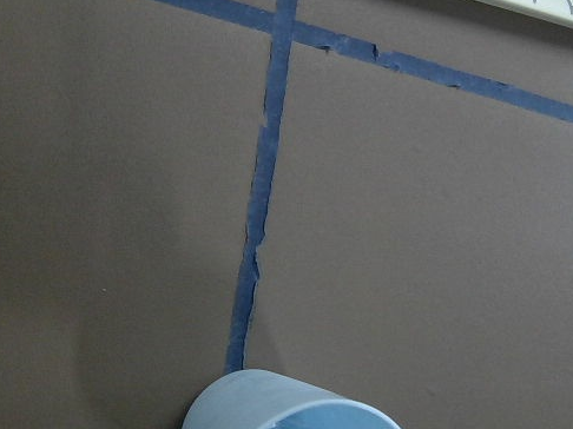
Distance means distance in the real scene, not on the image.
point-to-point distance pixel column 509, row 278–pixel column 458, row 347:
0.050 meters
pixel column 297, row 314 z distance from camera:
0.254 meters
pixel column 196, row 215 distance to camera:
0.239 meters
pixel column 565, row 220 z-depth:
0.312 meters
distance from camera to pixel column 27, row 5:
0.217 meters
